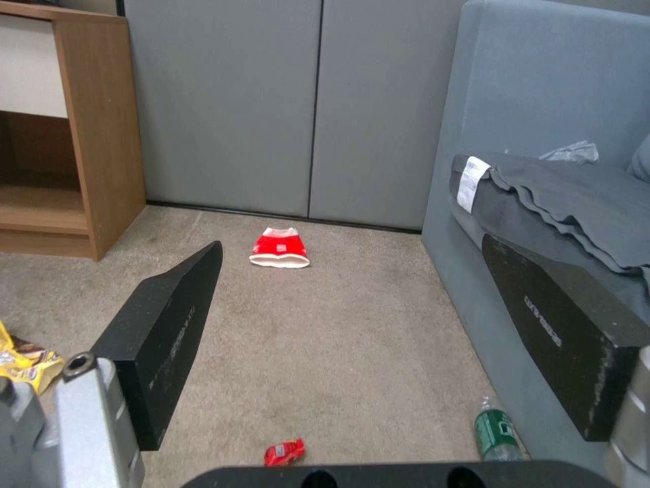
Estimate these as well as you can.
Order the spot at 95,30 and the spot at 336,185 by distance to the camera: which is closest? spot at 95,30
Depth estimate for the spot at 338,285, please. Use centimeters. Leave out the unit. 84
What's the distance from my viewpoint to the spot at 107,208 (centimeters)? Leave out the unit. 84
